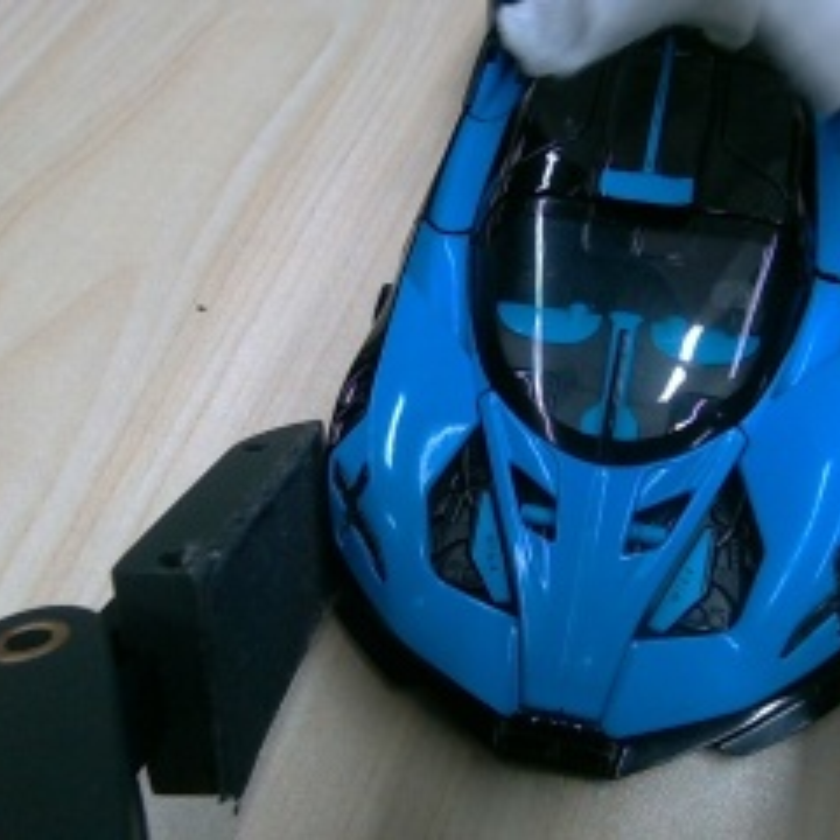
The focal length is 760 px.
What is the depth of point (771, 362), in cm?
8.5
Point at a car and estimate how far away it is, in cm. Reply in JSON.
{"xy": [610, 474], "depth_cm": 8.0}
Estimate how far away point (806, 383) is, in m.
0.084
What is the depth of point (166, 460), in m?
0.118
